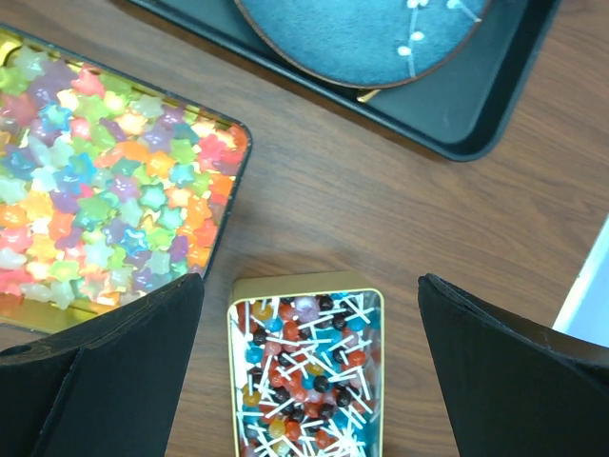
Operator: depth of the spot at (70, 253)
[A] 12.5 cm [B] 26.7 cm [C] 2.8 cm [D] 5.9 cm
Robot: B
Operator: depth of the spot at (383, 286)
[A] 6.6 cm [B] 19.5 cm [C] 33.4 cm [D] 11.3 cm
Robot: C
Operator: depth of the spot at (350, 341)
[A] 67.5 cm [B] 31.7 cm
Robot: B
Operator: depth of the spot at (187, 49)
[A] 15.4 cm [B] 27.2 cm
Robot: B
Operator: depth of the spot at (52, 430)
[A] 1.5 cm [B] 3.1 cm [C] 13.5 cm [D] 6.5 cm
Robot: D
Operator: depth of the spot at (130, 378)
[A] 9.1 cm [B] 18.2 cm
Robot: A
